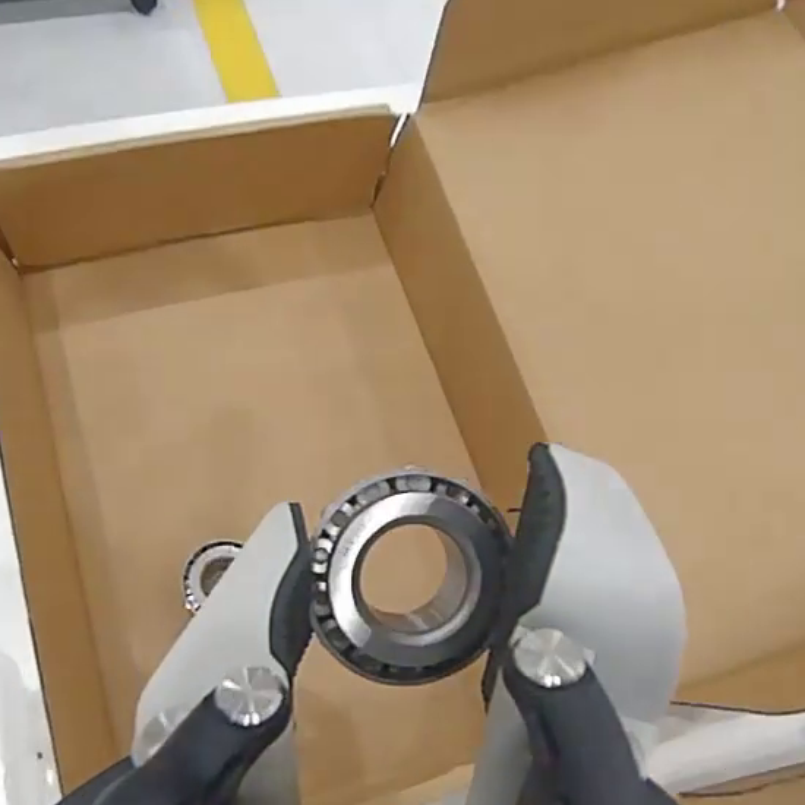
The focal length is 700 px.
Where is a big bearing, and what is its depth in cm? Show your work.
Pixel: (412, 654)
Edge pixels: (412, 470), (412, 685)
Apparent size = 685 - 470 = 215 px
Real size ≈ 3.7 cm
Distance from the camera = focal length × real size / apparent size = 700 × 3.7 / 215 = 12.0 cm
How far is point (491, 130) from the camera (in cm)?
34.0
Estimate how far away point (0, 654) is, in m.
0.304
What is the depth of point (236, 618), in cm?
10.1
